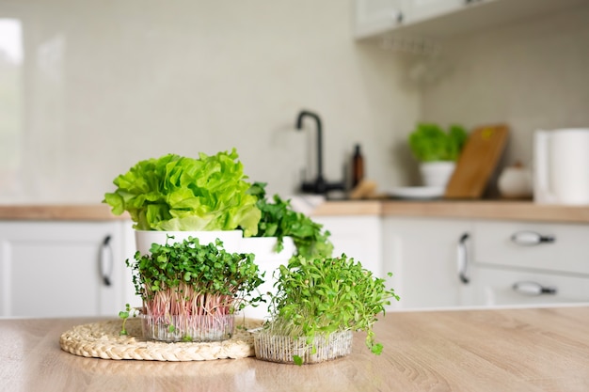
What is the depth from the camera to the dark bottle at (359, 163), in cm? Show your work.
Opposite edges: (357, 143), (356, 186)
Real size parallel to the image plane: about 20.5 cm
Apparent size = sqrt((357 - 356)^2 + (186 - 143)^2) = 43 px
Focal length: about 710 px
Depth = focal length * real size / apparent size = 710 * 20.5 / 43 = 338.5 cm
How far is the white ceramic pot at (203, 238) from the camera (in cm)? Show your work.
Opposite edges: (135, 242), (241, 242)
Real size parallel to the image plane: about 12.4 cm
Apparent size = 241 - 135 = 106 px
Depth = focal length * real size / apparent size = 710 * 12.4 / 106 = 83.1 cm
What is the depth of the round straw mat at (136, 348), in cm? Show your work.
Opposite edges: (58, 339), (253, 340)
Real size parallel to the image plane: about 22.0 cm
Apparent size = sqrt((253 - 58)^2 + (340 - 339)^2) = 195 px
Depth = focal length * real size / apparent size = 710 * 22.0 / 195 = 80.1 cm
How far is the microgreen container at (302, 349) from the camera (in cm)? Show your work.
Opposite edges: (253, 347), (351, 347)
Real size parallel to the image plane: about 10.5 cm
Apparent size = 351 - 253 = 98 px
Depth = focal length * real size / apparent size = 710 * 10.5 / 98 = 76.1 cm
